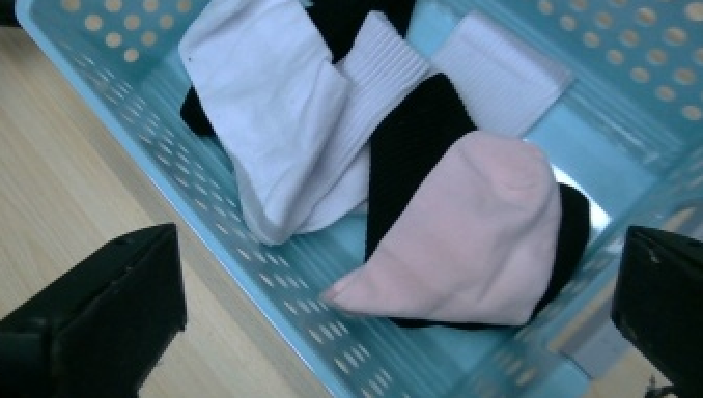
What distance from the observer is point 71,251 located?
27.8cm

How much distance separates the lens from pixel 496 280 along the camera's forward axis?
199 millimetres

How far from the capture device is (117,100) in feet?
0.73

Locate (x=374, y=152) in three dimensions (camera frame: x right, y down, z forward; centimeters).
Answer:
(1.2, -2.4, 23.2)

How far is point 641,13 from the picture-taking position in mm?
197

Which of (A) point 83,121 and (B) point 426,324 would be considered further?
(A) point 83,121

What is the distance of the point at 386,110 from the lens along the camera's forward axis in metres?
0.23

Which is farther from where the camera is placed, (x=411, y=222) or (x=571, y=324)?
(x=411, y=222)

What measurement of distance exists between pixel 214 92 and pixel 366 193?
0.367 ft

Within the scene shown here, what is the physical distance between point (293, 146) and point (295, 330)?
10.0cm

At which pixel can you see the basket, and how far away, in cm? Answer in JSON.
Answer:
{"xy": [668, 77], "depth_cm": 20.9}

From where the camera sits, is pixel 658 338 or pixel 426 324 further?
pixel 426 324

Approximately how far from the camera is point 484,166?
0.22m

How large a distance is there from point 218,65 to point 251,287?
167 mm

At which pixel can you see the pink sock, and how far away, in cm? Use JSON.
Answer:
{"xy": [463, 239], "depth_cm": 20.0}

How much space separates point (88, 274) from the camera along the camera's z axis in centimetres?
6.9

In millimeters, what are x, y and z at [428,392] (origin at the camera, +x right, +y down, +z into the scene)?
(38, 97, 221)

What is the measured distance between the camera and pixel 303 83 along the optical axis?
237 millimetres

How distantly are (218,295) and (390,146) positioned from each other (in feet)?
0.42
